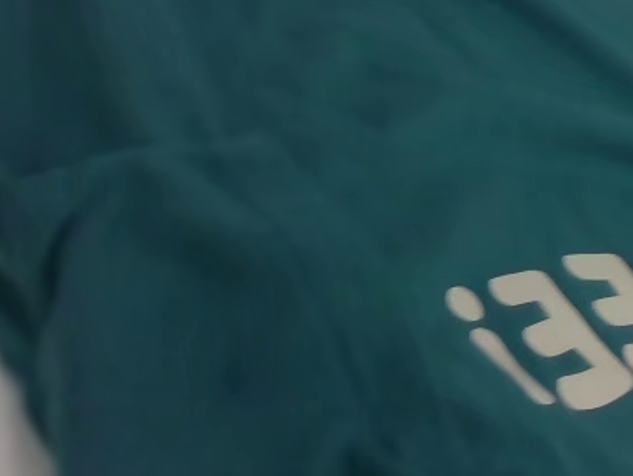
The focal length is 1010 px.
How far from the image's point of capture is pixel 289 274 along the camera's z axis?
265mm

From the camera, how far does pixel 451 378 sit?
29.1cm

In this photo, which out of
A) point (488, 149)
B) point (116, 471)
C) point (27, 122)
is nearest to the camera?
point (116, 471)

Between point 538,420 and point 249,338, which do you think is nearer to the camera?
point 249,338

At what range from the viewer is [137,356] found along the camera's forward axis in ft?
0.779

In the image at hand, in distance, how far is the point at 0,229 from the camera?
24.1 cm

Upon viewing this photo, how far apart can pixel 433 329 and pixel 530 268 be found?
0.060 m

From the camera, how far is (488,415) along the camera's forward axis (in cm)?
28.7

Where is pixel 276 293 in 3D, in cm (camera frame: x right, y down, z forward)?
(-1.0, 1.4, 26.1)

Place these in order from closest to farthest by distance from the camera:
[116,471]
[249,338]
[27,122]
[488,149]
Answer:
[116,471]
[249,338]
[27,122]
[488,149]

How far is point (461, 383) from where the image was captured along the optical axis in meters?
0.291

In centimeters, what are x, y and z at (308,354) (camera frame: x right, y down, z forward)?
(-0.2, 3.0, 25.7)

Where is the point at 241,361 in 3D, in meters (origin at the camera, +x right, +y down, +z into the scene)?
(-0.018, 0.030, 0.249)

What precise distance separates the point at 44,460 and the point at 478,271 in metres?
0.160

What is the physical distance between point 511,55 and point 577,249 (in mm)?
114

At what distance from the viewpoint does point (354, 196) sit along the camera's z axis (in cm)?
33.6

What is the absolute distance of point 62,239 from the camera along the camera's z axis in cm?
24.2

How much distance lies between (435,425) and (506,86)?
0.620 feet

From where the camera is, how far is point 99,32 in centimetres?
32.4

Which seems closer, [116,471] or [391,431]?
[116,471]

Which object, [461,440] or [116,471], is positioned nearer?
[116,471]

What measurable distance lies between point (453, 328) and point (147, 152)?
0.350 feet

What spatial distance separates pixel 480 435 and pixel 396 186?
0.331 ft
